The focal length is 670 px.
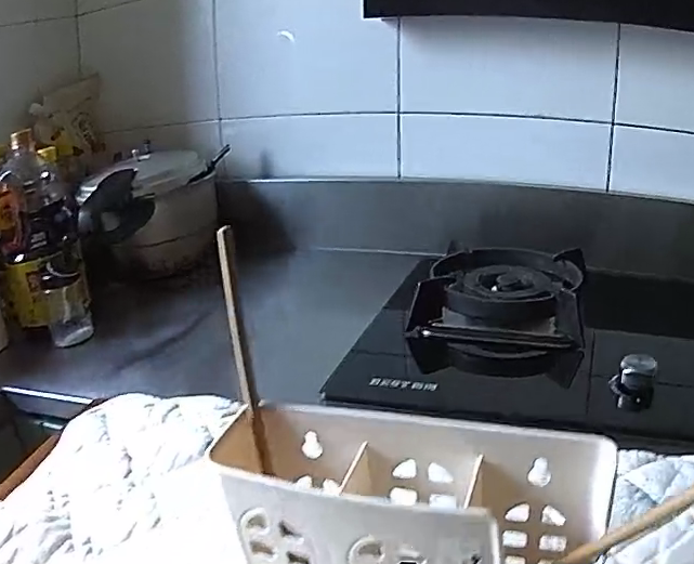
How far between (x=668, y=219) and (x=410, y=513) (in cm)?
81.5

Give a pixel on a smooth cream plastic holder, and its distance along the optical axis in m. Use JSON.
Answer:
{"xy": [392, 538], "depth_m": 0.283}

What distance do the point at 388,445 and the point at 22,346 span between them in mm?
761

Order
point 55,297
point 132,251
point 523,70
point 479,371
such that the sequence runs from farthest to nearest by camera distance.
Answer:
1. point 132,251
2. point 523,70
3. point 55,297
4. point 479,371

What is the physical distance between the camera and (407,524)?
10.88 inches

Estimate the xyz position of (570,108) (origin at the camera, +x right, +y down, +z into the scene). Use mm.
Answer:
(322, -273, 950)

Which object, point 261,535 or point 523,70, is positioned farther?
point 523,70

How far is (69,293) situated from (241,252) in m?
0.354

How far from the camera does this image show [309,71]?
3.554 feet

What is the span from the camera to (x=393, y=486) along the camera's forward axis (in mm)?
348

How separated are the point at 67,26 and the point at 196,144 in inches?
15.34

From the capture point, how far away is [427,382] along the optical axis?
0.697 m

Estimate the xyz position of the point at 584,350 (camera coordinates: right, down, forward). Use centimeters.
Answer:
(27.4, 7.6, 73.6)

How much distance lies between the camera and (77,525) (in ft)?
1.628

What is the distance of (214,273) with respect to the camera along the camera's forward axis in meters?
1.077

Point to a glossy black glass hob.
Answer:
(673, 354)

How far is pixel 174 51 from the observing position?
3.790 feet

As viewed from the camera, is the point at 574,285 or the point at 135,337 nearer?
the point at 574,285

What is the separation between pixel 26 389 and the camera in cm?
79.0
